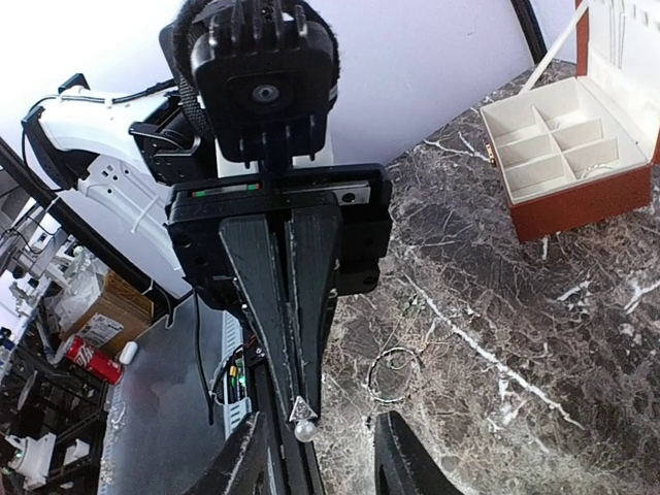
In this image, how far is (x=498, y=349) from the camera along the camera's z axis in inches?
11.96

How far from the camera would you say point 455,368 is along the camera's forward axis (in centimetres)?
31.9

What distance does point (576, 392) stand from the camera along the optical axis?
0.23 meters

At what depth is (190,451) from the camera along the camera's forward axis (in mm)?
434

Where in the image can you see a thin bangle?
[394, 374]

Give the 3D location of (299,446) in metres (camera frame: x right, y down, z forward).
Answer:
(-0.023, 0.223, 0.356)

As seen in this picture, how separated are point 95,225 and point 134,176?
0.33 m

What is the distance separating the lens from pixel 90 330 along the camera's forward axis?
2.318 ft

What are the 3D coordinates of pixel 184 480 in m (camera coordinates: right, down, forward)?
(-0.192, 0.326, 0.400)

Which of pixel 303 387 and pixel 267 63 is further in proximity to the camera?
pixel 303 387

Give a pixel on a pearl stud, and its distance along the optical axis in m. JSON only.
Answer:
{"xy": [306, 429], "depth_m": 0.103}

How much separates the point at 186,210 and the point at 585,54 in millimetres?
554

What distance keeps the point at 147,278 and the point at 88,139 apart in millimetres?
495

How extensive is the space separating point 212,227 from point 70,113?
10.77 inches

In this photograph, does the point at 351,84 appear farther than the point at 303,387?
Yes

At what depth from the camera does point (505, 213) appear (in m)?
0.40

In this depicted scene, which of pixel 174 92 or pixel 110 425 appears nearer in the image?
pixel 174 92

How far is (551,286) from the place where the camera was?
307 millimetres

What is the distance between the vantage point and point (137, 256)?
2.264 feet
